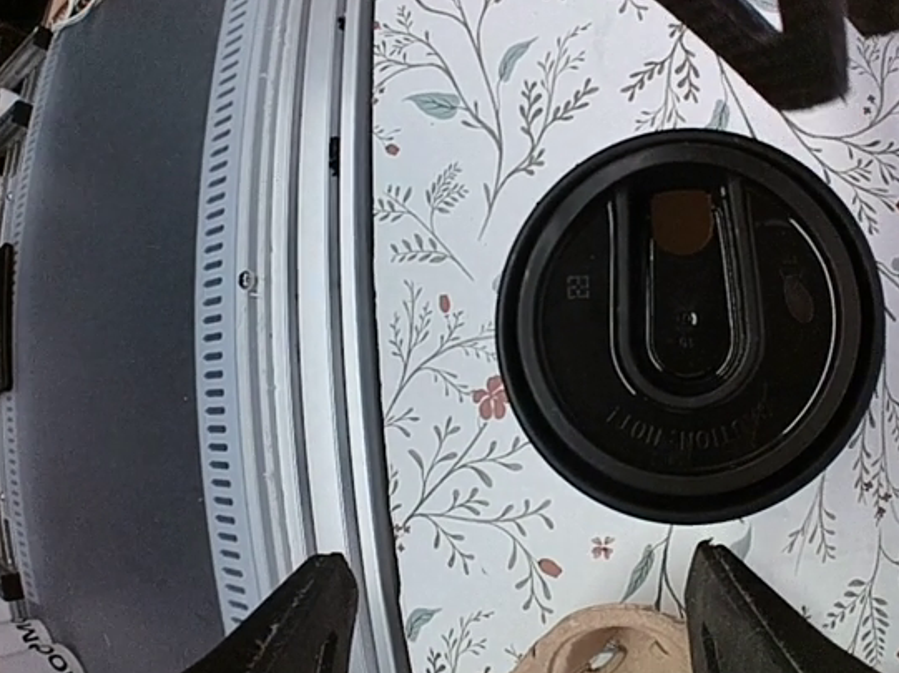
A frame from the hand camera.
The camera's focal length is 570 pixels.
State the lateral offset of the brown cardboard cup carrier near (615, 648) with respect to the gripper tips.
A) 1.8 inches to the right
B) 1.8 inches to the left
A
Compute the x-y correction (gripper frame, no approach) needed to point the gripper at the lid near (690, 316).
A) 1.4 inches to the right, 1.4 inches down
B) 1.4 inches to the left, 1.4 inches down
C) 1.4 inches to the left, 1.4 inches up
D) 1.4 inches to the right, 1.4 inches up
D
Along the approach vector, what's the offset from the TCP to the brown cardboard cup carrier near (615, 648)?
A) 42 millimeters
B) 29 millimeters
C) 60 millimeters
C
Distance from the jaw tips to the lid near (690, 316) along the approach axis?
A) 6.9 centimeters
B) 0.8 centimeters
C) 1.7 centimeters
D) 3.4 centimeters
D
